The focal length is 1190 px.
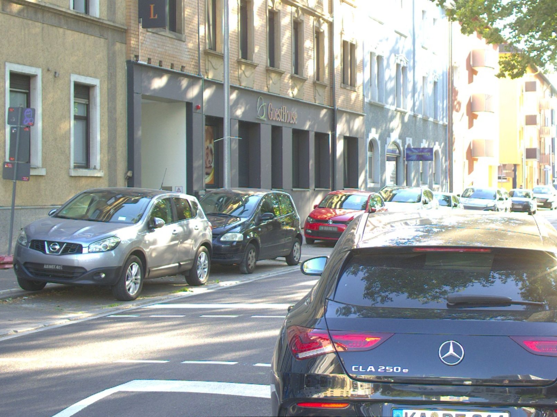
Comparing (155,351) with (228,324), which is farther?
(228,324)

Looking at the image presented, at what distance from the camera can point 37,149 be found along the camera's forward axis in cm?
2202

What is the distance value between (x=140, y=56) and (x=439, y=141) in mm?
35193

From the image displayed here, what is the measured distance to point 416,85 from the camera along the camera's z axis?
182ft

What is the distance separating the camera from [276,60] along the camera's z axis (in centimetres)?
3661

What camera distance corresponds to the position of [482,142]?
72.9 meters

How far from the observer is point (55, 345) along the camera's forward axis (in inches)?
497

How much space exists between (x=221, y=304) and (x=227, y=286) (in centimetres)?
325

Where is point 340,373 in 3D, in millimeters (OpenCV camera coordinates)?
(265, 701, 5103)

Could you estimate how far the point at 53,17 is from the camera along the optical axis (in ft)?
78.5

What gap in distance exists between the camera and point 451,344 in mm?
5105

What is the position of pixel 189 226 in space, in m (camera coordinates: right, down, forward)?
(-1.41, 0.28, 18.89)

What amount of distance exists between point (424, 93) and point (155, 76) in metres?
30.7

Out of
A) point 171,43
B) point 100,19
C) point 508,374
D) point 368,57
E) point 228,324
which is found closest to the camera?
point 508,374

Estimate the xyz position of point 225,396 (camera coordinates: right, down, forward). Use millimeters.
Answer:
(-400, 1413, 9035)

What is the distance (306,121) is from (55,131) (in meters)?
16.1

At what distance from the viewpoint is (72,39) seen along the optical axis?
24691 mm

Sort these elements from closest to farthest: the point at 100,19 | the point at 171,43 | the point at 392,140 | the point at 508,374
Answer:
the point at 508,374 < the point at 100,19 < the point at 171,43 < the point at 392,140

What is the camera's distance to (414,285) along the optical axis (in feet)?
18.0

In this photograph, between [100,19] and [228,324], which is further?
[100,19]

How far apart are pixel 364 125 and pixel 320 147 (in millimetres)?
5448

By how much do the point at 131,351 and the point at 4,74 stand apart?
38.2 feet

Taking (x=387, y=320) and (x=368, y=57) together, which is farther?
(x=368, y=57)
